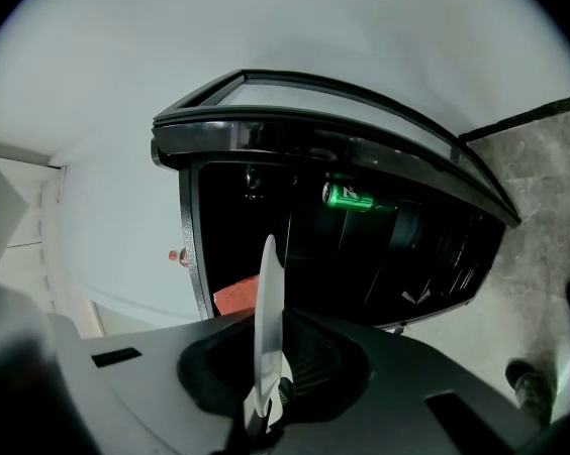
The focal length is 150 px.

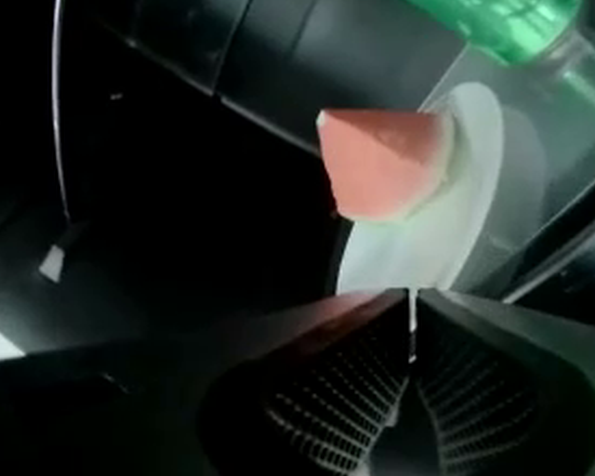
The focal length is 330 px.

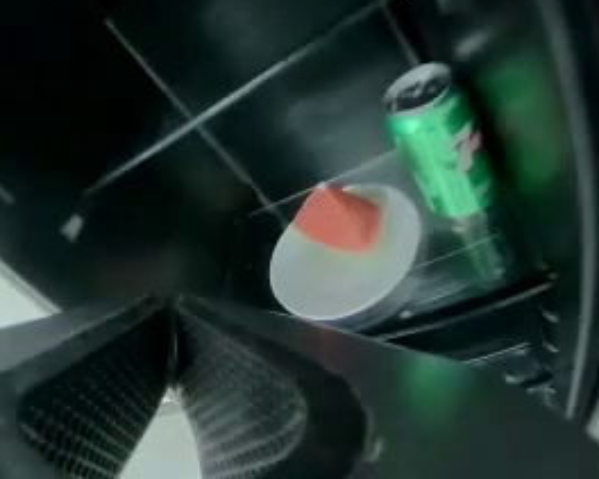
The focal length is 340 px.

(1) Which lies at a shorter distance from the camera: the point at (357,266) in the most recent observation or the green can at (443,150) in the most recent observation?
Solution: The nearer one is the green can at (443,150) in the most recent observation.
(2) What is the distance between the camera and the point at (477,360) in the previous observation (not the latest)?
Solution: Roughly 80 millimetres.
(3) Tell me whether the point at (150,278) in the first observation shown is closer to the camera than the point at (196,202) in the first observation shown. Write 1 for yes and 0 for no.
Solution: 0
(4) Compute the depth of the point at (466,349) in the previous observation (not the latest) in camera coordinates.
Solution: Roughly 84 millimetres.
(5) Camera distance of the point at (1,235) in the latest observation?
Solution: Maybe 199 millimetres.
